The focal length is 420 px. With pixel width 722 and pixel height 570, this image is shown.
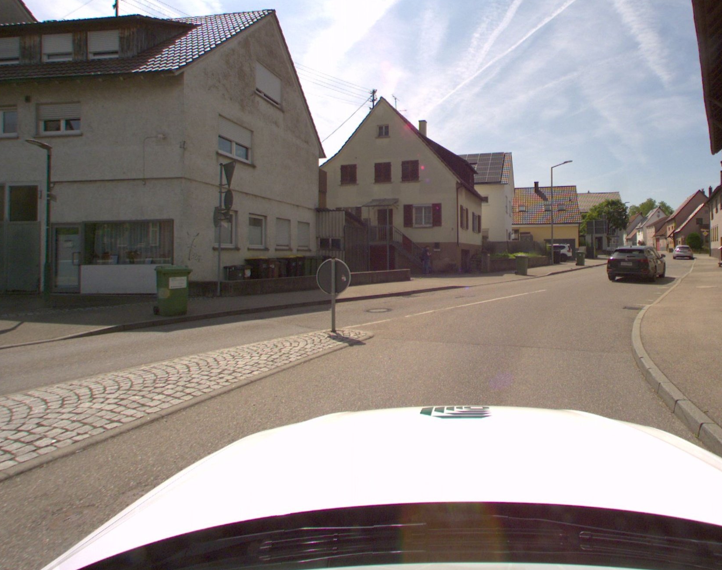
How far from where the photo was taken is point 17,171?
14974 mm

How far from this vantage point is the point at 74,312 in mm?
10712

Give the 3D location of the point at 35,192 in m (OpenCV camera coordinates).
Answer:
(-11.06, -3.31, 17.35)

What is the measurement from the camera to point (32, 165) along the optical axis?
1477cm

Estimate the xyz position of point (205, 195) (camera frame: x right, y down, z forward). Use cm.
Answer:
(-462, -280, 1420)

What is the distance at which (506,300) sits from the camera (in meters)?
10.9

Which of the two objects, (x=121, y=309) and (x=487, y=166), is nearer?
(x=121, y=309)

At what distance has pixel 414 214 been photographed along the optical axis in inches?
976

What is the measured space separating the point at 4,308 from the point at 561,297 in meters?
13.7

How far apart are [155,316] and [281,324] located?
118 inches

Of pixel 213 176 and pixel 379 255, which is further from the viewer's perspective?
pixel 379 255

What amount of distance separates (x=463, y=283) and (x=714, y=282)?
939 centimetres

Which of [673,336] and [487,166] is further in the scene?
[487,166]

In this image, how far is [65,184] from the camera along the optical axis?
14506 mm

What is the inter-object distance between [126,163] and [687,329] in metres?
14.8

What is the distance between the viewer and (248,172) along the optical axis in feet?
52.8

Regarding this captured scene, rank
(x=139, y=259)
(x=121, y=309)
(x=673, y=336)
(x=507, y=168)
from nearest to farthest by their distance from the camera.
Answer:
(x=673, y=336), (x=121, y=309), (x=139, y=259), (x=507, y=168)

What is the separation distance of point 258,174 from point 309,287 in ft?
16.8

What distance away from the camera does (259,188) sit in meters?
16.8

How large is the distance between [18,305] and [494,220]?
29653 mm

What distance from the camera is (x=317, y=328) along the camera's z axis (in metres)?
8.25

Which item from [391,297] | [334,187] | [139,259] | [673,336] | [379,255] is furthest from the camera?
[334,187]

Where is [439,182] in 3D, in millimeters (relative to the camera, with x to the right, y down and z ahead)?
(4663, -5883, 23909)
